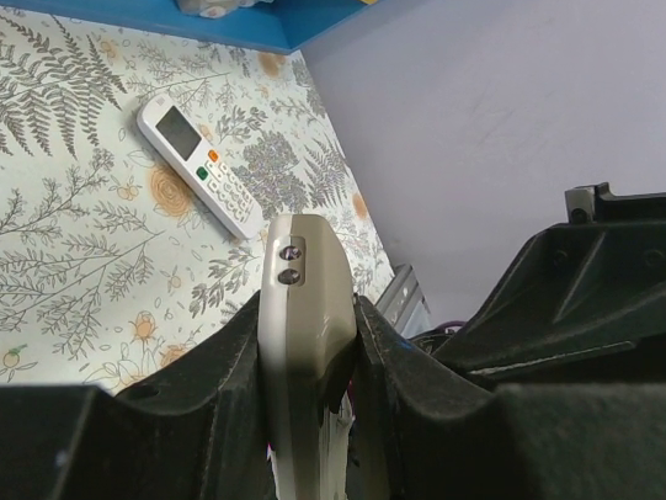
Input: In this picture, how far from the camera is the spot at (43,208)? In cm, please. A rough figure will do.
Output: 29cm
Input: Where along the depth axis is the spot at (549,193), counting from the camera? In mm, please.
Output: 684mm
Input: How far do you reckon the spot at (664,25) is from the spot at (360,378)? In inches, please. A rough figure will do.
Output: 26in
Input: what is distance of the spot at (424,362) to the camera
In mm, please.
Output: 92mm
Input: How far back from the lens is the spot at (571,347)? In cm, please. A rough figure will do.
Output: 13cm
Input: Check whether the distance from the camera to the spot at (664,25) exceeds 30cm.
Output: Yep
